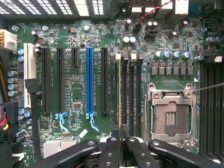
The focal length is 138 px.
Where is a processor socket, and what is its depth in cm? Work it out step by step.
Location: (172, 113)
Edges: (146, 116), (196, 116)
Apparent size = 196 - 146 = 50 px
Physical size ≈ 7.5 cm
Depth = focal length · physical size / apparent size = 138 · 7.5 / 50 = 20.7 cm
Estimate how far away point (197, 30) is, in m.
0.200
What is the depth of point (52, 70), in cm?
19.6
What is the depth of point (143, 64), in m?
0.199
